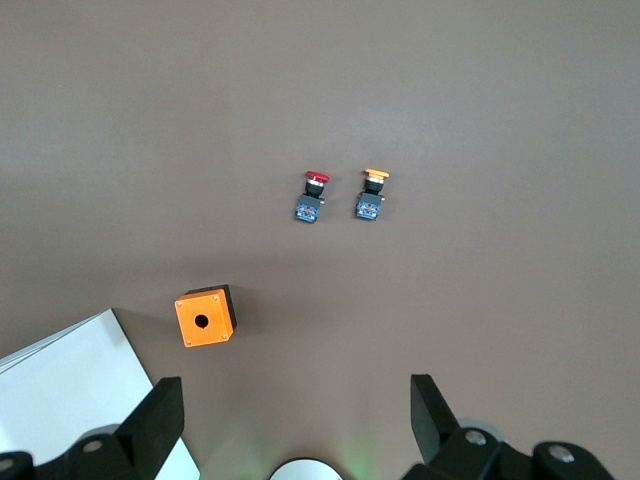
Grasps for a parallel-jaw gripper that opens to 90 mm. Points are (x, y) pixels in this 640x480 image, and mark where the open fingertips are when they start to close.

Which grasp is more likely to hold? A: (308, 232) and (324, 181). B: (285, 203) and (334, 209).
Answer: B

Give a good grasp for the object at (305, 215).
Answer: [[296, 191], [328, 201]]

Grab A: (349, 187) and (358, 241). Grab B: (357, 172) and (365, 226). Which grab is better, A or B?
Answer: B

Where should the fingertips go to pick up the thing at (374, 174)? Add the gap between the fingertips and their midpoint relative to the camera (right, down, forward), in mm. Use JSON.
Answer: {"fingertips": [[354, 190], [388, 198]], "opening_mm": 56, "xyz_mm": [79, -76, 625]}

